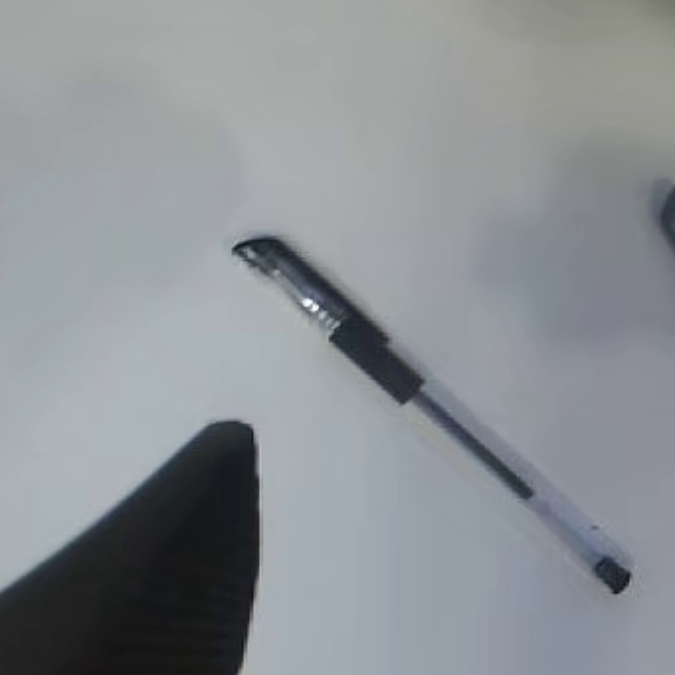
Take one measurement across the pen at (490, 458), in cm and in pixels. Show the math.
Real span ≈ 15.0 cm
Edge pixels: (250, 239), (629, 585)
Apparent span = √((629 - 250)² + (585 - 239)²) = 513 px
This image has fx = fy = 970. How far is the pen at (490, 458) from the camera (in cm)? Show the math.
Distance from the camera = focal length × real span / apparent span = 970 × 15.0 / 513 = 28.4 cm
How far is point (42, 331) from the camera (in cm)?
28.1
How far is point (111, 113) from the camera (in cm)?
29.4
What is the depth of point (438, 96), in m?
0.31
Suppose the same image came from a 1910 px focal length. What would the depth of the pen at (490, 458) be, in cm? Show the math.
Distance from the camera = focal length × real span / apparent span = 1910 × 15.0 / 513 = 55.8 cm
